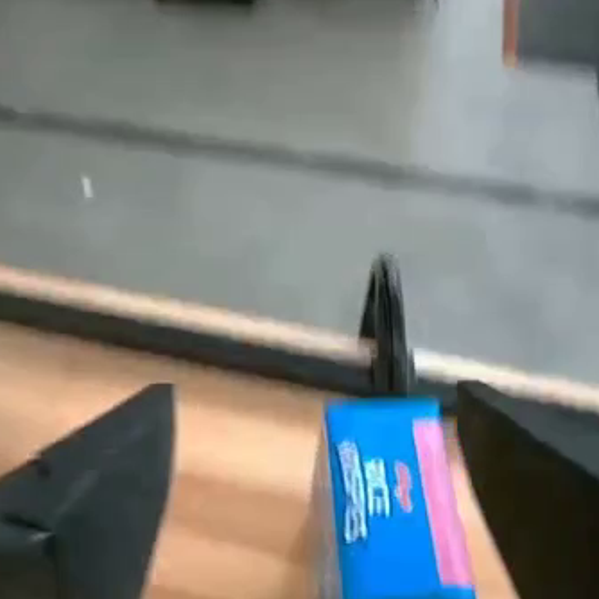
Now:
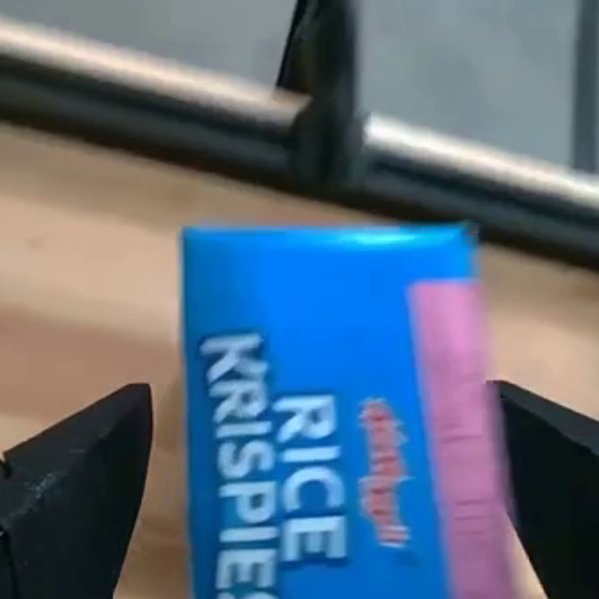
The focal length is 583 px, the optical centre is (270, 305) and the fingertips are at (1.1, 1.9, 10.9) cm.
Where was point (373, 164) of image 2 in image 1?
[417, 380]
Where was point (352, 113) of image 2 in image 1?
[404, 353]
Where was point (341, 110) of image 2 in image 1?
[396, 348]
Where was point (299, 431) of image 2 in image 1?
[371, 470]
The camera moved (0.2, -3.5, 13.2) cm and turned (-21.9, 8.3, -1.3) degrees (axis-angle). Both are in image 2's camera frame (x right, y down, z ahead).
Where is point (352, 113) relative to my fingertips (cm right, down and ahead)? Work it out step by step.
Same point in image 1: (404, 353)
Lens distortion: small
Corrected for the turn = (404, 353) rotated by (21.9, -8.3, 1.3) degrees = (322, 128)
Parallax in x = 322 - 352 = -30 px
Pixels from centre = 322 - 270 = 52 px
Depth = (focal length * move right - pixels from centre * move ahead) / parallax = (583 * 0.2 - 52 * 13.2) / (-30) = (116.6 - 686.4) / (-30) = -569.8 / (-30) = 19.0 cm
Right of the camera = (x - centre x) * depth / focal length = (352 - 270) * 19.0 / 583 = 2.7 cm
Down from the camera = (y - centre y) * depth / focal length = (113 - 305) * 19.0 / 583 = -6.3 cm
Offset = (right, down, depth) - fingertips = (2.7, -6.3, 19.0) - (1.1, 1.9, 10.9) = (1.6, -8.2, 8.1) cm
Between the fingers? no
